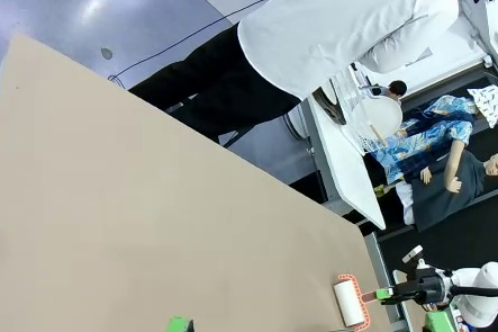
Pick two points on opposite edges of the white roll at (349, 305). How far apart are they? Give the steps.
True size ≈ 10.4 cm
Edges: (342, 281), (355, 324)
Apparent size = √((355 - 342)² + (324 - 281)²) = 45 px
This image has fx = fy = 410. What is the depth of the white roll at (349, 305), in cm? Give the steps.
Depth = focal length · true size / apparent size = 410 · 10.4 / 45 = 94.8 cm
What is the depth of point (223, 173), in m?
0.679
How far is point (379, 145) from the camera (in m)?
2.225
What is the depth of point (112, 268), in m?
0.392
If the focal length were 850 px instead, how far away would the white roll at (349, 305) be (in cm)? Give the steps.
Depth = focal length · true size / apparent size = 850 · 10.4 / 45 = 196.4 cm
